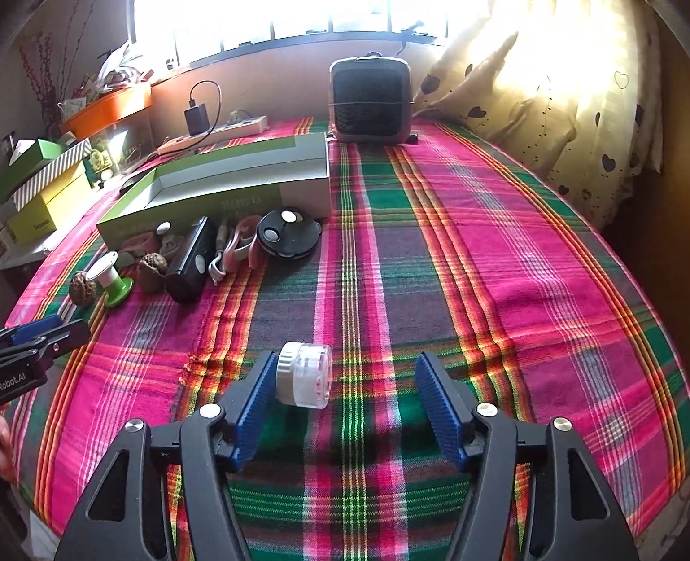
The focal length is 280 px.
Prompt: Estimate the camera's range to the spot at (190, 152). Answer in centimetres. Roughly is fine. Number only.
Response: 41

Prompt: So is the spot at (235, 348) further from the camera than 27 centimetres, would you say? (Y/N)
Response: N

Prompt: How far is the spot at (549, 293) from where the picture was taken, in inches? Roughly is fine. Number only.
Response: 6

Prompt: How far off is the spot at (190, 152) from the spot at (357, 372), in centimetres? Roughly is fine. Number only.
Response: 49

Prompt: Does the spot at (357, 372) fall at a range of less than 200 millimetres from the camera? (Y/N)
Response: Y

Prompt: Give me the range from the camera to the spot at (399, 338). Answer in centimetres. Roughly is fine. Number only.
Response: 14

